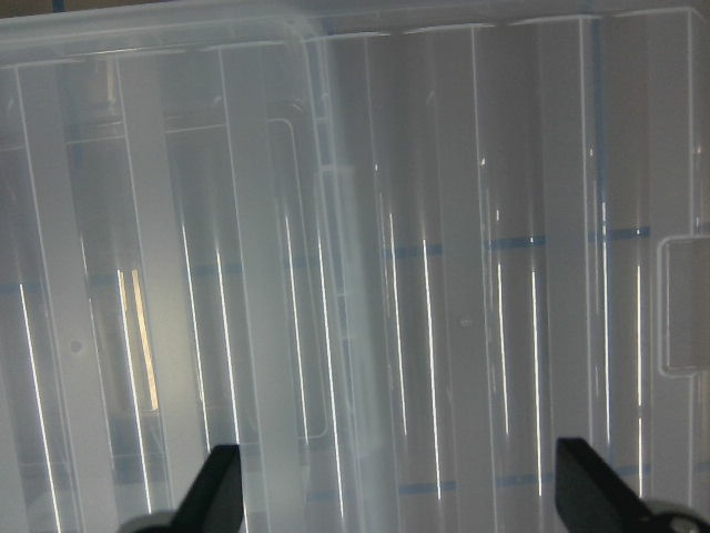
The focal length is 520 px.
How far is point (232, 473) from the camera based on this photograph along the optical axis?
13.6 cm

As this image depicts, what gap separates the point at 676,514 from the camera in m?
0.10

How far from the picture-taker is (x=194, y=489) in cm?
12.0

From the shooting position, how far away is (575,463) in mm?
131

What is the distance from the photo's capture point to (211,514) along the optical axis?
11.6 centimetres
